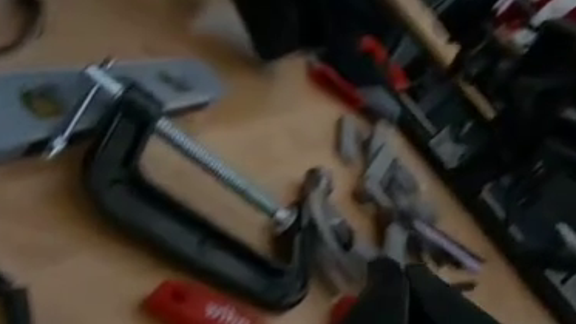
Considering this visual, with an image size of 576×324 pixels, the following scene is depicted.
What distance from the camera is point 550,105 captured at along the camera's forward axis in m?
0.516

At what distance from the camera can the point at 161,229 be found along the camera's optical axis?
258 mm

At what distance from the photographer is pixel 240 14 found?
0.492 meters

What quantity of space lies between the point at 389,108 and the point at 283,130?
243mm

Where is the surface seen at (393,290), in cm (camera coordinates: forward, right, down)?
(8.6, 1.9, 2.3)

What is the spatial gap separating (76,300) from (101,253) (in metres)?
0.028

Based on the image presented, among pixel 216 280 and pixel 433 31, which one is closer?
pixel 216 280

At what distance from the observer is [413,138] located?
28.73 inches

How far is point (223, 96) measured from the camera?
1.345 ft

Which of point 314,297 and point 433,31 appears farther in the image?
point 433,31

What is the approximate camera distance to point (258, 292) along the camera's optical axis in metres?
0.283

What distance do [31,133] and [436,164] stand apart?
1.906 ft

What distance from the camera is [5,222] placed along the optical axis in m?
0.219

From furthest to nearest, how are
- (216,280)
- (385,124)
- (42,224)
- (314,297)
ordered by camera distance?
(385,124)
(314,297)
(216,280)
(42,224)

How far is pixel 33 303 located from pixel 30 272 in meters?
0.014

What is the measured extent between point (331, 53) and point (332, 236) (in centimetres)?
36.3

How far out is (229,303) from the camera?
0.255 m

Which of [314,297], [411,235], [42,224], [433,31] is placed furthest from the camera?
[433,31]

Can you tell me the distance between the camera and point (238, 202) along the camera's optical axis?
0.336m

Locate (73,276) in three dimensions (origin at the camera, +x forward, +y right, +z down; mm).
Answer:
(223, -91, 50)

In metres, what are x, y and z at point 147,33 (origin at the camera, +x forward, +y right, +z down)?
(0.396, -0.102, -0.095)

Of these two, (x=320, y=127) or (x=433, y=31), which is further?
(x=433, y=31)

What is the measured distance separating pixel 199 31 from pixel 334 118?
0.574 ft
